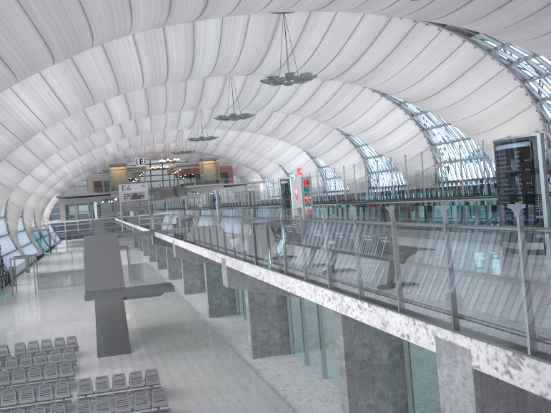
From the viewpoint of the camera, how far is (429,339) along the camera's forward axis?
230 inches

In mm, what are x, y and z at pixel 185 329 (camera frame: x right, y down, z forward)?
(-4514, 6149, 31721)

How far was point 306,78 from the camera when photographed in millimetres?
43718

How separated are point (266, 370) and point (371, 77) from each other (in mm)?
36221

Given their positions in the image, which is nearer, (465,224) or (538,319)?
(538,319)

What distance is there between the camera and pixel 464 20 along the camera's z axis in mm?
38781

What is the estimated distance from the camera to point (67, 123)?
61.5m

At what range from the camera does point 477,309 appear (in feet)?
16.5

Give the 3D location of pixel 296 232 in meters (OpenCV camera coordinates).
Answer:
(0.30, 0.39, 9.34)

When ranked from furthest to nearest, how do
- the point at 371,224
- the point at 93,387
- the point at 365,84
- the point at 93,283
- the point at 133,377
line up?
the point at 365,84
the point at 93,283
the point at 93,387
the point at 133,377
the point at 371,224

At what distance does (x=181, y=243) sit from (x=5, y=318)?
73.8 feet

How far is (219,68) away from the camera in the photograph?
50.3 metres

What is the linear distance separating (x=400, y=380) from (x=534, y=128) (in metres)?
44.9

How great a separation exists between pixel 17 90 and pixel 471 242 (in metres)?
42.2

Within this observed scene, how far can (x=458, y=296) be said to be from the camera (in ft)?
17.3

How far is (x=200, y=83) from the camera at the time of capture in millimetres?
63708

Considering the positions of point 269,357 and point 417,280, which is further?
point 269,357

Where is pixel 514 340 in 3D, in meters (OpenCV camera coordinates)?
(1.70, 0.95, 4.61)

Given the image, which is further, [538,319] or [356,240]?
[356,240]

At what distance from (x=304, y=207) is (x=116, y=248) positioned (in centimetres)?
1388

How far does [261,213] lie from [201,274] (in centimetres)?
3431

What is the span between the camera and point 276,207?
89.9 ft

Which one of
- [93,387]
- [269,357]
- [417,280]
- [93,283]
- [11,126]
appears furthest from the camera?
[11,126]
